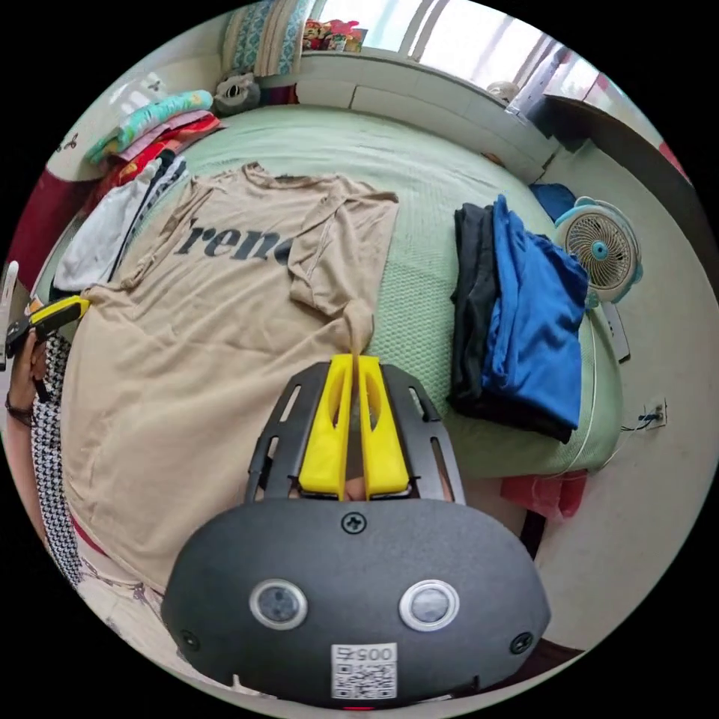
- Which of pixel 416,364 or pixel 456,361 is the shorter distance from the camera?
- Pixel 456,361.
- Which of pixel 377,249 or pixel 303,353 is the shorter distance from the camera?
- Pixel 303,353.
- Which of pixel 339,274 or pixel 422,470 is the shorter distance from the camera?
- Pixel 422,470.
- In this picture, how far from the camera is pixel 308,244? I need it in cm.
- 24.9 cm.
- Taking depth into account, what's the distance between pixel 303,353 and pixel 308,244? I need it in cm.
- 15.6 cm.
